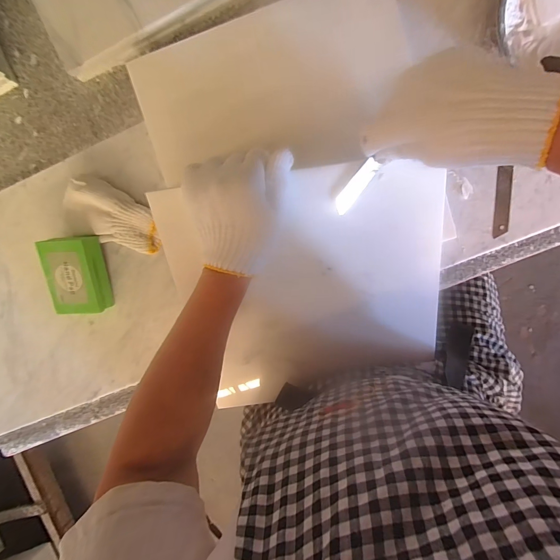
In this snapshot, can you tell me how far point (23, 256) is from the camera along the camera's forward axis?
420 mm

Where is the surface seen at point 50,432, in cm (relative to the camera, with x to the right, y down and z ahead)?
(-32.9, 21.9, 47.0)

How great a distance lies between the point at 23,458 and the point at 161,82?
1.356 m

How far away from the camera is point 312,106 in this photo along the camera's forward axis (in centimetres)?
35.4

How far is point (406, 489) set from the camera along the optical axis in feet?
0.597

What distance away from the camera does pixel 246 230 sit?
0.287m

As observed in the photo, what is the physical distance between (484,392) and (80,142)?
609 millimetres

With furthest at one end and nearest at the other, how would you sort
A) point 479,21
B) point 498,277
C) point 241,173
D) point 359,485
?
point 498,277 > point 479,21 > point 241,173 > point 359,485

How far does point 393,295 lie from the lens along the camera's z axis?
36.9cm

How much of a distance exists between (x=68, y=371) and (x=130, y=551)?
303 mm

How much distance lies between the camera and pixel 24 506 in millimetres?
1311

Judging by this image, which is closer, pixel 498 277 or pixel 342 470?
pixel 342 470

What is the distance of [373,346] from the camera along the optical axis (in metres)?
0.401

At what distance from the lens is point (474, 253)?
36.2 cm

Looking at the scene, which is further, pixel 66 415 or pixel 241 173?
pixel 66 415

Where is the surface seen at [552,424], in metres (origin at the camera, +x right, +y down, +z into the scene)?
(0.976, 0.516, 1.066)

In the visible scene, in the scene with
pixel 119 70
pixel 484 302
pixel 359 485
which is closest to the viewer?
pixel 359 485

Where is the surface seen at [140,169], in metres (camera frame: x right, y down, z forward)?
(-0.168, -0.136, 0.387)

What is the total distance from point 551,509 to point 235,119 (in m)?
0.421

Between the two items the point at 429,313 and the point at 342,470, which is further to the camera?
the point at 429,313

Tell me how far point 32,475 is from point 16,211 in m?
1.206

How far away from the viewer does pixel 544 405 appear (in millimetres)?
1072

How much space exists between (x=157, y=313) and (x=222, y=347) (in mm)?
151
